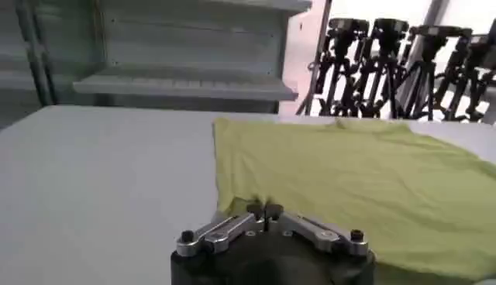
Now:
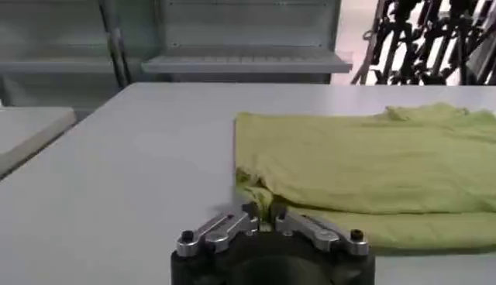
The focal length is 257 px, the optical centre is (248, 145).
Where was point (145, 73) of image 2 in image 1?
[76, 93]
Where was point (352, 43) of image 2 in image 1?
[297, 74]
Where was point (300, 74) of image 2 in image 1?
[249, 100]
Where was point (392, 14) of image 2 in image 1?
[332, 49]
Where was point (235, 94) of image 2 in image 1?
[172, 123]
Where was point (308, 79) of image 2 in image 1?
[257, 105]
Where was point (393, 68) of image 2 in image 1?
[335, 98]
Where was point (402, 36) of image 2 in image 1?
[342, 69]
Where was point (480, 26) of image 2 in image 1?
[404, 66]
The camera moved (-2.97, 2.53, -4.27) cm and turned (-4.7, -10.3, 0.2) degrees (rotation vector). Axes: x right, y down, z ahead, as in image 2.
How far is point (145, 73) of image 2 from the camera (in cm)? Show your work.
Match in image 1: (76, 93)
Lens distortion: small
With the camera's turn undone = (76, 93) rotated by (4.7, 10.3, -0.2) degrees = (134, 77)
Disparity in x = 134 − 145 = -11 px
Pixels from centre = 134 − 248 = -114 px
Depth = (focal length × move right − pixels from centre × move ahead) ÷ disparity = (257 × (-2.97) − (-114) × (-4.27)) ÷ (-11) = (-763.29 − 486.78) ÷ (-11) = -1250.07 ÷ (-11) = 113.6 cm
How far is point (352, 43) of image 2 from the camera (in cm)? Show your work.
Match in image 1: (297, 74)
Lens distortion: small
With the camera's turn undone = (297, 74) rotated by (4.7, 10.3, -0.2) degrees = (349, 46)
Disparity in x = 349 − 352 = -3 px, too small to triangulate
Estimated depth ≈ 141.6 cm
